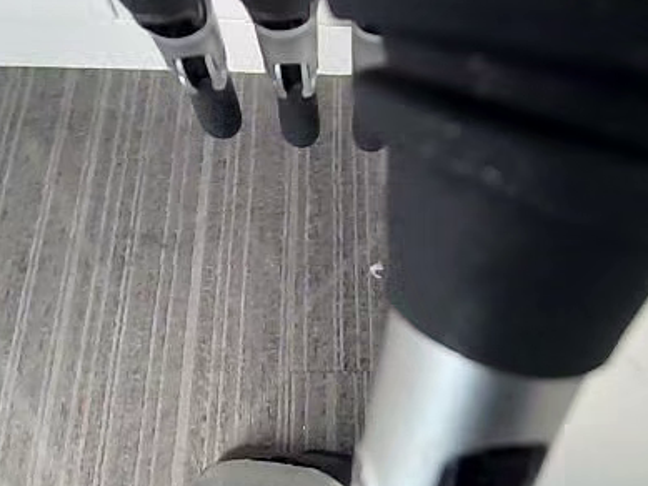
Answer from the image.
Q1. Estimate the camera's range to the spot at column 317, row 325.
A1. 25.0 inches

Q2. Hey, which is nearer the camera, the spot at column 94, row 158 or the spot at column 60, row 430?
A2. The spot at column 60, row 430

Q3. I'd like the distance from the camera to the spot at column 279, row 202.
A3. 26.9 inches

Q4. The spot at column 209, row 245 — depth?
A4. 26.3 inches

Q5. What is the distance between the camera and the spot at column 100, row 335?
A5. 25.2 inches

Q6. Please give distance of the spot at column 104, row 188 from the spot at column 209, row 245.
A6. 6.5 inches

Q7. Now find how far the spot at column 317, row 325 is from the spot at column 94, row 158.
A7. 14.9 inches

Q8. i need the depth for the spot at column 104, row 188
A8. 27.3 inches

